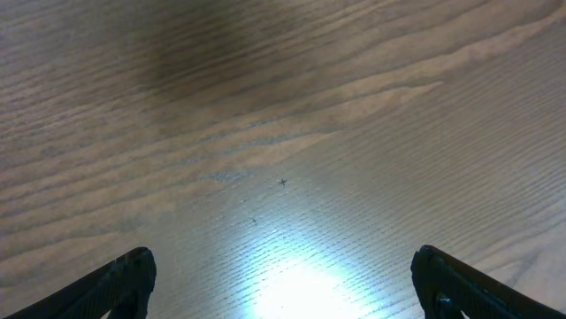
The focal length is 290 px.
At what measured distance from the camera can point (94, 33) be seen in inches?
8.24

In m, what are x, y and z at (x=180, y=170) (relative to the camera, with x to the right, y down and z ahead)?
(-0.081, 0.008, 0.220)

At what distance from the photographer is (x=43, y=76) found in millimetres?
206

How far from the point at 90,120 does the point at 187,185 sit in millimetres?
84

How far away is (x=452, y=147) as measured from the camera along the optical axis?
0.25 metres

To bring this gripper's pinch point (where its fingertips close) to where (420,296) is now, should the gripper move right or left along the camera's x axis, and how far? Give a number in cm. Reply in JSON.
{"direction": "right", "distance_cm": 4.5}

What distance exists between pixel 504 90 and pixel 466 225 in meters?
0.13

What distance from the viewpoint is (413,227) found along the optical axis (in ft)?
0.81

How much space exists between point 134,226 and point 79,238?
40mm

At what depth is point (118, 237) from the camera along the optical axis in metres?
0.21

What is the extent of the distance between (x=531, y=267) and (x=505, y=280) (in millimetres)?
29

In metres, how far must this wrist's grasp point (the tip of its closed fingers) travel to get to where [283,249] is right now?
0.14

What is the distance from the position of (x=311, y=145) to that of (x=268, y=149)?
3.5 centimetres

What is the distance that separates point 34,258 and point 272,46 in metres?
0.24

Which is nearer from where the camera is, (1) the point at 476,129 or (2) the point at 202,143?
(2) the point at 202,143

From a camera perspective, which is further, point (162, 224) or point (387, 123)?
point (387, 123)

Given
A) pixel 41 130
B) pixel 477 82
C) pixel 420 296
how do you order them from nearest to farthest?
pixel 420 296 → pixel 41 130 → pixel 477 82

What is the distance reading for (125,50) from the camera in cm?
21.3

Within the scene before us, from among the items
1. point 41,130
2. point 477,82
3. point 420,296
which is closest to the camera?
point 420,296

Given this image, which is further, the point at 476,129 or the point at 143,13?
the point at 476,129

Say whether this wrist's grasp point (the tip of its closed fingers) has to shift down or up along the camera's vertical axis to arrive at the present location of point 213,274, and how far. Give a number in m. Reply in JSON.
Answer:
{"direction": "down", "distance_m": 0.056}

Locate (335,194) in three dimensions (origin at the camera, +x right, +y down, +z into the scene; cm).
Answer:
(4.1, 2.9, 23.7)

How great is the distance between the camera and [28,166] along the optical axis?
206 millimetres

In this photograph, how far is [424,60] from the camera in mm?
245

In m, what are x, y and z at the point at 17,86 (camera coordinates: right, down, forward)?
(-0.192, -0.052, 0.203)

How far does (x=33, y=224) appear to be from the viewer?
0.21m

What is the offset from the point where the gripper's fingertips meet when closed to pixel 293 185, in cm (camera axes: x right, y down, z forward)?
(0.7, -1.3, 13.7)
